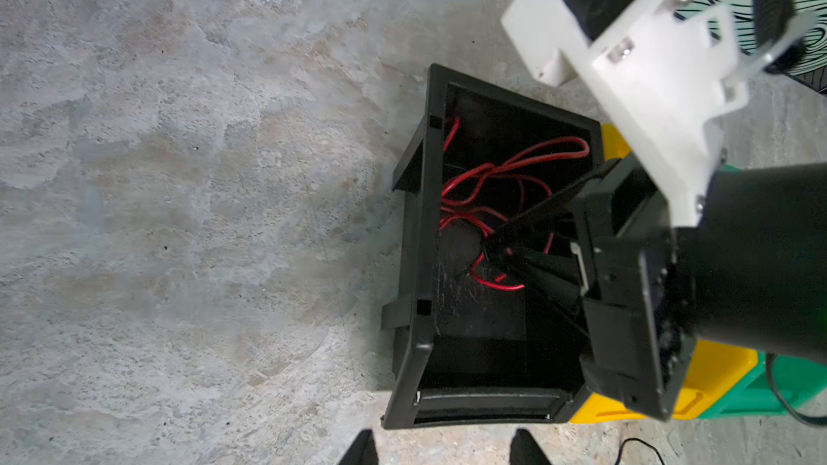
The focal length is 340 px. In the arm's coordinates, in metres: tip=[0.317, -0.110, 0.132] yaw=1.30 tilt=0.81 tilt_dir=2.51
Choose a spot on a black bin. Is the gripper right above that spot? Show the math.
Black bin: pixel (485, 346)
Where the gripper would land: (365, 396)
Offset right in the picture ≈ 0.082 m
Offset up in the picture ≈ 0.027 m
Picture right, in the arm's axes = (cos(yaw), sin(yaw)) = (cos(1.30), sin(1.30)) = (0.267, 0.964)
Picture up, in the arm's axes = (-sin(yaw), cos(yaw)) = (-0.964, 0.267)
Move = offset right × picture right + offset up × picture up = 0.082 × (0.267, 0.964) + 0.027 × (-0.964, 0.267) = (-0.004, 0.086) m
Goal = tip + move = (0.317, -0.110) + (-0.004, 0.086) = (0.313, -0.024) m
Length of the move = √((-0.004)² + 0.086²) = 0.086 m
Lined up (within 0.02 m)? 0.086 ≥ 0.02, so no
